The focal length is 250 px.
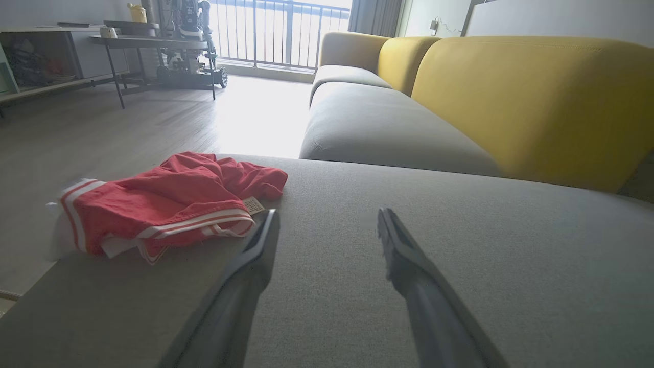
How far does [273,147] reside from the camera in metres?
1.50

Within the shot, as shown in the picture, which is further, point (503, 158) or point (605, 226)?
point (503, 158)

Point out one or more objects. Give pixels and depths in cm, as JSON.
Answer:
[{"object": "plump yellow backrest", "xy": [537, 101], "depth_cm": 65.0}]

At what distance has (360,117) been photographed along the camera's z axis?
32.90 inches

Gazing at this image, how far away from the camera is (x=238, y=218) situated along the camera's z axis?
26.7 cm

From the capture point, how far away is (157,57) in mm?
2579

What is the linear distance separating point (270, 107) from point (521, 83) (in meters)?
1.97

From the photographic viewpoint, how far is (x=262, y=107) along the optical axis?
7.376 ft

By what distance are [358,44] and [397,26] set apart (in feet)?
3.39

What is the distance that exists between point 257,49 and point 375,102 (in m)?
3.34

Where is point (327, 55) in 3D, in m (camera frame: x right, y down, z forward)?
(-0.002, -1.511, 2.683)

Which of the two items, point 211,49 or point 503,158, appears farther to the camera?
point 211,49

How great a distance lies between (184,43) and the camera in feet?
6.46

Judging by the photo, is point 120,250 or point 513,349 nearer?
point 513,349

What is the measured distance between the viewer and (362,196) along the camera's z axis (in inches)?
14.67

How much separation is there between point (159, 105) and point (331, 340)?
2.35 m

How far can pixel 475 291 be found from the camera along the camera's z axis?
0.24 meters

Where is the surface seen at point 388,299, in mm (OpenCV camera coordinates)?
(55, 96, 229)
